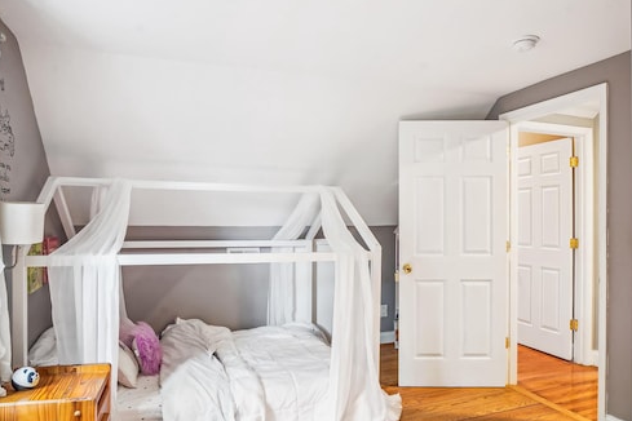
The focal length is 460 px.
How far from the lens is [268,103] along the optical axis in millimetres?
3164

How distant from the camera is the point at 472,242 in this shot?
3386mm

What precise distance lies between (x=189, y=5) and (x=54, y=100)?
1305 mm

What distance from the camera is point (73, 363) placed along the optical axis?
229 centimetres

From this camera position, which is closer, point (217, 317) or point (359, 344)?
point (359, 344)

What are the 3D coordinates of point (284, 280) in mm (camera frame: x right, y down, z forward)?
(-251, 584, 3847)

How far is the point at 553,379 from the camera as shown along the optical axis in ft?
11.7

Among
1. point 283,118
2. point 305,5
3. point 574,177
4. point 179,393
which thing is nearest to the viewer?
point 305,5

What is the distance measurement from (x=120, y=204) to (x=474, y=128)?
2.46 m

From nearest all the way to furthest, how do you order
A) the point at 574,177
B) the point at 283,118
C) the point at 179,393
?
the point at 179,393 → the point at 283,118 → the point at 574,177

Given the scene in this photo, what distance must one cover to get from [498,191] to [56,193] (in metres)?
2.98

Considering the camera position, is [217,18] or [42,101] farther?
[42,101]

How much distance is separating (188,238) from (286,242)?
829 millimetres

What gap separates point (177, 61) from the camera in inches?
112

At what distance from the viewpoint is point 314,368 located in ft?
9.30

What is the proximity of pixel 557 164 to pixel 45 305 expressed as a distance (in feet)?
13.9

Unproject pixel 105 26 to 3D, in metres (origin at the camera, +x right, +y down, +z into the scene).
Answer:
(-1.03, -0.90, 2.36)

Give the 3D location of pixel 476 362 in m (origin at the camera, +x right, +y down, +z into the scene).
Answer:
(1.20, 1.13, 3.37)

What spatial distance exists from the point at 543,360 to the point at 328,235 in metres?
2.52

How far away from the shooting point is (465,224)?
3.39 m

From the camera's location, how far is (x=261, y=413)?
8.11ft

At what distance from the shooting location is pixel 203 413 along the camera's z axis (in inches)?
95.5

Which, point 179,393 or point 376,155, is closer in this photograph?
point 179,393
